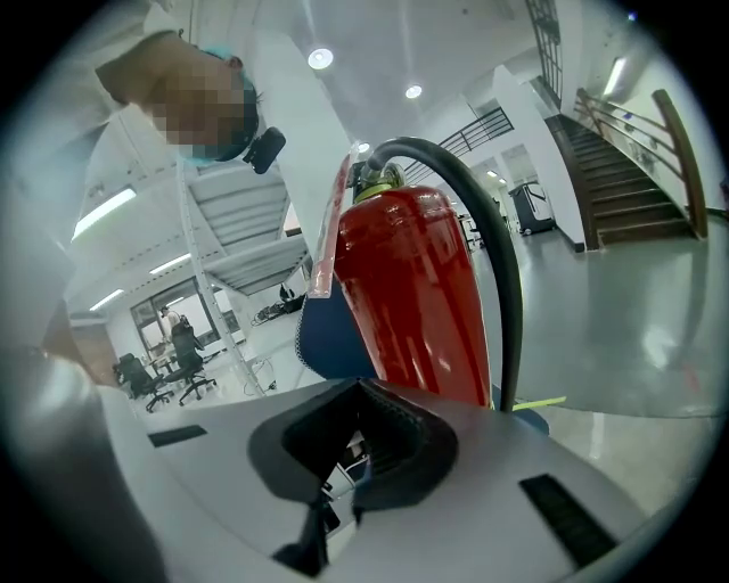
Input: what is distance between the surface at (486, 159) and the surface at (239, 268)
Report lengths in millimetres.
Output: The distance is about 6284 millimetres.
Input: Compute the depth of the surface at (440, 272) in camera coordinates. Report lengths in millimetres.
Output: Somewhere near 130 millimetres.
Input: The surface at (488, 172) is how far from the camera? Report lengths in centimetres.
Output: 367.9 centimetres.
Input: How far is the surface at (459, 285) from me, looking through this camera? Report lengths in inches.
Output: Roughly 5.2 inches from the viewpoint.
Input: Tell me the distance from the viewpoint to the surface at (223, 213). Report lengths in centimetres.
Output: I'd say 84.4 centimetres.
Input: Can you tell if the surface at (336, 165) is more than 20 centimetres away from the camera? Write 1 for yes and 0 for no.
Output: 1
